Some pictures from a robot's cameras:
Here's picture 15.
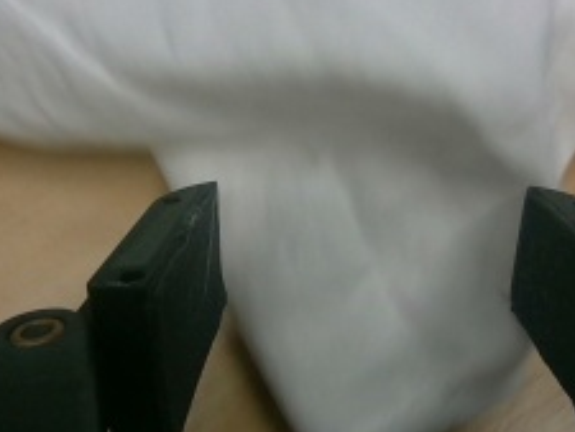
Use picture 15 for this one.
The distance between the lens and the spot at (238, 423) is 11 centimetres.
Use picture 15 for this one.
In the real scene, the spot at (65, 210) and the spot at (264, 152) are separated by 5 centimetres, point to point.
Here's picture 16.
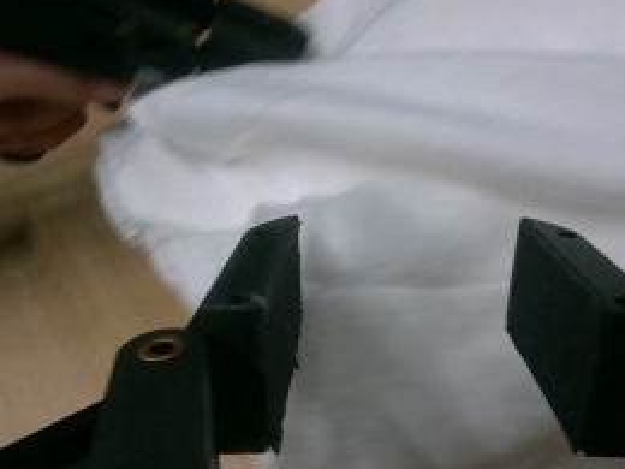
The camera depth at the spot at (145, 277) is 26 centimetres.
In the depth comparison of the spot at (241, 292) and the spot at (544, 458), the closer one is the spot at (241, 292).
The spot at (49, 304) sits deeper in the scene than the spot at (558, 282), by 19 centimetres.
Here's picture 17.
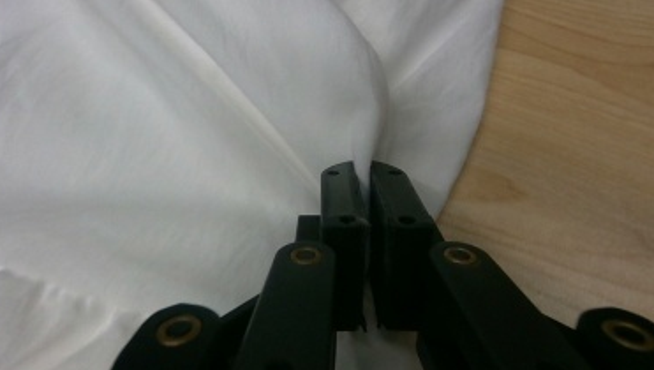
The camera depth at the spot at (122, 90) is 16 centimetres.
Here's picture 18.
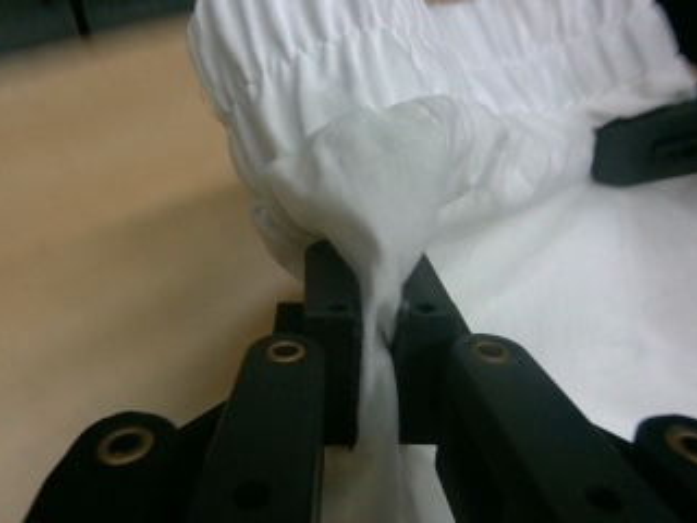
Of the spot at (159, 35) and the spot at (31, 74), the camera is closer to the spot at (31, 74).
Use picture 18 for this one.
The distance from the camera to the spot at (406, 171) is 10 centimetres.
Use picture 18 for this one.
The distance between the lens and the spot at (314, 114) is 12 centimetres.
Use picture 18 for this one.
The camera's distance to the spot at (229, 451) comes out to 5 centimetres.
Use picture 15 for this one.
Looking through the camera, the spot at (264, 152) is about 12 centimetres away.
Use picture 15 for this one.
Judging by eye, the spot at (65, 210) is 13 centimetres from the camera.
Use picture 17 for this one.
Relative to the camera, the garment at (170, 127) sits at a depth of 14 centimetres.
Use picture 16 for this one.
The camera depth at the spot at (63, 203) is 31 centimetres.
